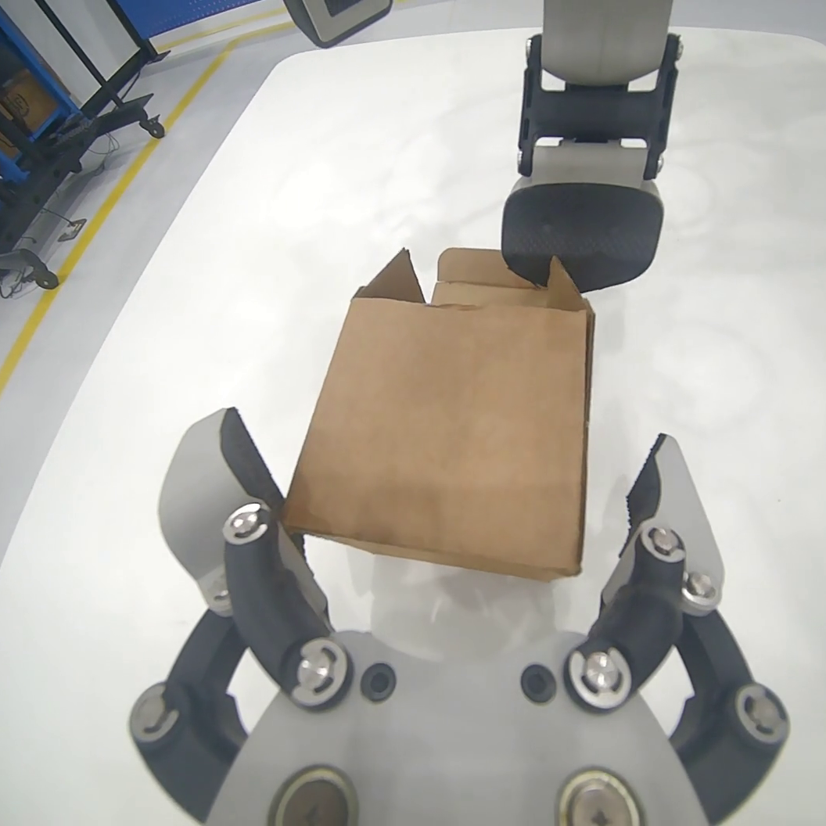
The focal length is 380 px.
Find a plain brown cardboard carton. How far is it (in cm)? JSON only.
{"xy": [445, 443], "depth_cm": 9.7}
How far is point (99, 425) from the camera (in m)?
0.223
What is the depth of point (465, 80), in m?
0.335
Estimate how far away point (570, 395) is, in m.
0.103
